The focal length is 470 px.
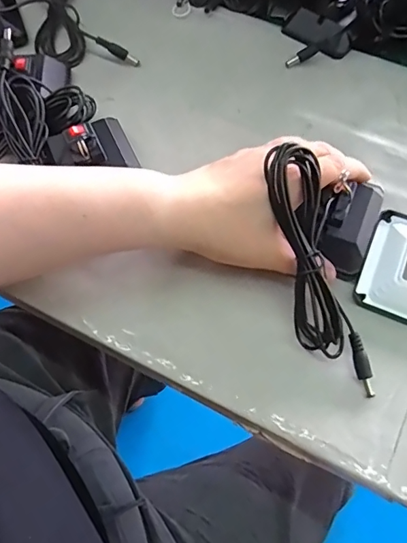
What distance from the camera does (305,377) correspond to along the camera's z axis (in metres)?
0.302

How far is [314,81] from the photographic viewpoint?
1.359ft

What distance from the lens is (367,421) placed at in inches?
11.42

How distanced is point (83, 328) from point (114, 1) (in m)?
0.339

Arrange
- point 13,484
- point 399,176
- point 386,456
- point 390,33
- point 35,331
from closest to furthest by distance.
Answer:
point 13,484, point 386,456, point 399,176, point 390,33, point 35,331

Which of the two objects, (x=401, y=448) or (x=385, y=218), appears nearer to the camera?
(x=401, y=448)

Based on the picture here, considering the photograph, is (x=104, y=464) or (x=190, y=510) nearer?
(x=104, y=464)

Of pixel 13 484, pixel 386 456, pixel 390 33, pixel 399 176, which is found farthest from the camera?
pixel 390 33

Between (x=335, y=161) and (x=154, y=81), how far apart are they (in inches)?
7.62

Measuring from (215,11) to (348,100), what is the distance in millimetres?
164

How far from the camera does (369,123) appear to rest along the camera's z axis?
39.3 centimetres

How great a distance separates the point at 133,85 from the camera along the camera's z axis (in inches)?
16.28

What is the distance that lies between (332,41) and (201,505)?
437 mm

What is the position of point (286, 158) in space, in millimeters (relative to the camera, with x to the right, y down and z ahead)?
(49, -67, 277)

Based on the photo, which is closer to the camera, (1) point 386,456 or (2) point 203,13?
(1) point 386,456

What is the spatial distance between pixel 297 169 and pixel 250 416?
0.159 meters

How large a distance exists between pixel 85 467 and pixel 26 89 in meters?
0.290

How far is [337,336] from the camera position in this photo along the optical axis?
0.973 ft

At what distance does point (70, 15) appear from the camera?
44.3 centimetres

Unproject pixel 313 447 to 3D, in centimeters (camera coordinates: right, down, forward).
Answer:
(6.8, 10.8, 29.0)

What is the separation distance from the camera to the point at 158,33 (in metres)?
0.441

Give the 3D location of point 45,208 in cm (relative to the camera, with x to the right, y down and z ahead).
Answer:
(-9.0, -3.6, 26.9)

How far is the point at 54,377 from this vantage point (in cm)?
46.1
